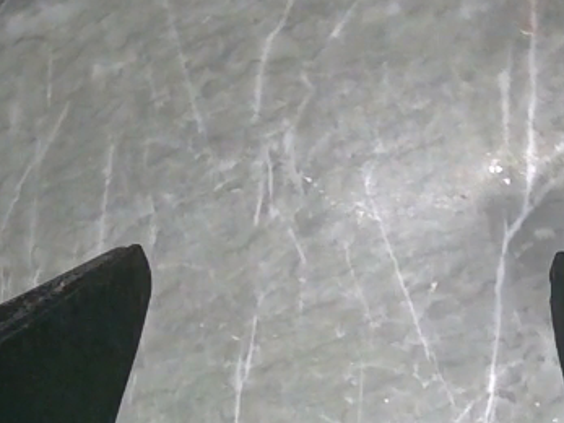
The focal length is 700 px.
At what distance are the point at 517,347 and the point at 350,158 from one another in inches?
4.82

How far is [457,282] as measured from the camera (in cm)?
33.3

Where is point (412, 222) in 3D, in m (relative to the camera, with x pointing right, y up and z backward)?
(0.065, -0.005, -0.340)

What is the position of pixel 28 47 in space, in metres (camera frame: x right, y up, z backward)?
(-0.151, 0.099, -0.442)

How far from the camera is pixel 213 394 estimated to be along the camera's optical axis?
0.40 metres

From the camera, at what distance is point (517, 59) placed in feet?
1.02

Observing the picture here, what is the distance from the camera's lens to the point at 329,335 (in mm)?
365

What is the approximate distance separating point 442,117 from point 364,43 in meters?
0.06

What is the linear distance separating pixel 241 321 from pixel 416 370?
100 millimetres

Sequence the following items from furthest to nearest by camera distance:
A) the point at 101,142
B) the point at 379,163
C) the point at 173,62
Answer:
the point at 101,142 → the point at 173,62 → the point at 379,163

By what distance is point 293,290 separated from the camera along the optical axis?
1.223ft

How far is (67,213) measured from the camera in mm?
437

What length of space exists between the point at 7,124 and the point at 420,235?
0.27 meters

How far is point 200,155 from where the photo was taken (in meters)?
0.39

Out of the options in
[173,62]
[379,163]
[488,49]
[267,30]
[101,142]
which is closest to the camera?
[488,49]

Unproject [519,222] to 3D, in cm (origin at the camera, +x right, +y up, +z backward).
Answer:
(11.1, -0.5, -31.7)

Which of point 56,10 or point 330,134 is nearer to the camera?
point 330,134

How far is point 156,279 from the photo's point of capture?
411 mm

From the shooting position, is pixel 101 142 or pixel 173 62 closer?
pixel 173 62

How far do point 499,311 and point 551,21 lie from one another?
0.449 feet

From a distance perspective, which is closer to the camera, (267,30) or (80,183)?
(267,30)

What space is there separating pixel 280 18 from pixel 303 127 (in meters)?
0.06

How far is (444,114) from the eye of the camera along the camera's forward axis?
1.081ft
